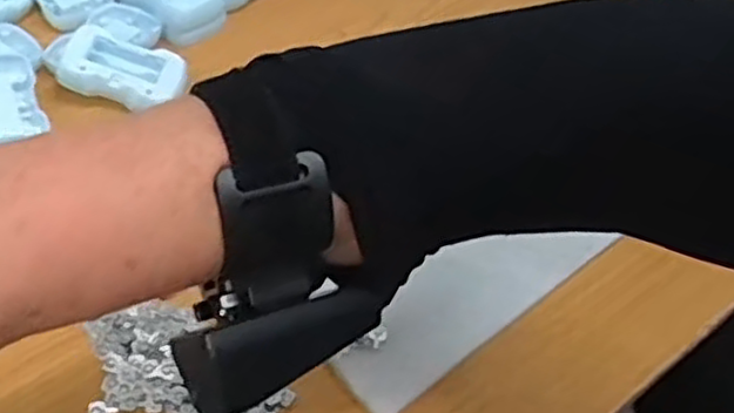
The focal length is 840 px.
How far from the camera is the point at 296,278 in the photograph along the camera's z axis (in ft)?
0.90

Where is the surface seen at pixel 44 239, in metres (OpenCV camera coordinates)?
(-0.088, 0.009, 0.222)

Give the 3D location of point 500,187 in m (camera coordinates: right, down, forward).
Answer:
(0.051, -0.008, 0.325)

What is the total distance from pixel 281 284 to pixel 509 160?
10.6 cm

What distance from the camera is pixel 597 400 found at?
1.573ft

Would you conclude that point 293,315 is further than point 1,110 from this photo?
No

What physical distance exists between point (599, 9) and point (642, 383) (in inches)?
10.02

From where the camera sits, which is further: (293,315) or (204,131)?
(293,315)

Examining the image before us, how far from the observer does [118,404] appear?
42.7 centimetres

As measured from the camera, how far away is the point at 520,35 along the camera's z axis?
32.0cm

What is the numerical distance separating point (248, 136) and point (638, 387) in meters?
0.33

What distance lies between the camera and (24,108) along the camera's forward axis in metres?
0.55

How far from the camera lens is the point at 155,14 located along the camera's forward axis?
0.64 m

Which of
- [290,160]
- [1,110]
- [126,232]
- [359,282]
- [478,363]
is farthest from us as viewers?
[1,110]

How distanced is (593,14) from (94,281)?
0.678ft

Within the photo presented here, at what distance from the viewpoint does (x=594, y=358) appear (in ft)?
1.64

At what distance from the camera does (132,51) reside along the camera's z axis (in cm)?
59.2

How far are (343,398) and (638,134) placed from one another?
210 mm

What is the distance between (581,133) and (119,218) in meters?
0.18

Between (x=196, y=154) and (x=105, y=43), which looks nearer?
(x=196, y=154)

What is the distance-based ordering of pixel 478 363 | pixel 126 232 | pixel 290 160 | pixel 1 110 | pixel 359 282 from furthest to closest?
pixel 1 110
pixel 478 363
pixel 359 282
pixel 290 160
pixel 126 232

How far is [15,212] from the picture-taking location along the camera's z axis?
0.724 feet

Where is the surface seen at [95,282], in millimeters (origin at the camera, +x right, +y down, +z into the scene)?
(-76, 21, 228)
